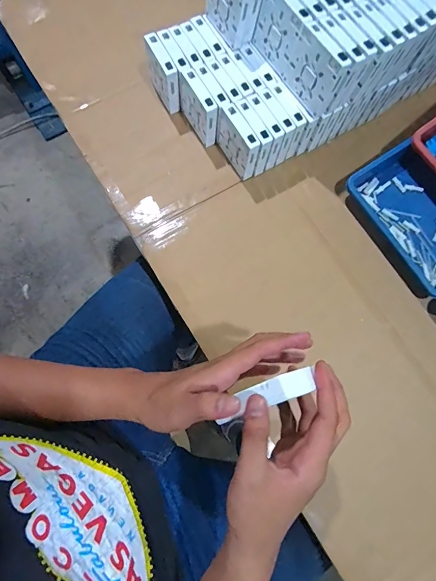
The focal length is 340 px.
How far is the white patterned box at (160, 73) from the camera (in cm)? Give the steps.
Edge pixels: (155, 33), (172, 114)
Physical span ≈ 14.4 cm
Span in pixels = √((172 - 155)² + (114 - 33)²) = 83 px
Distance = focal length · physical span / span in pixels = 340 · 14.4 / 83 = 59.0 cm
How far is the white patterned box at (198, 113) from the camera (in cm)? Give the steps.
Edge pixels: (179, 74), (215, 134)
Physical span ≈ 11.7 cm
Span in pixels = √((215 - 179)² + (134 - 74)²) = 70 px
Distance = focal length · physical span / span in pixels = 340 · 11.7 / 70 = 56.8 cm
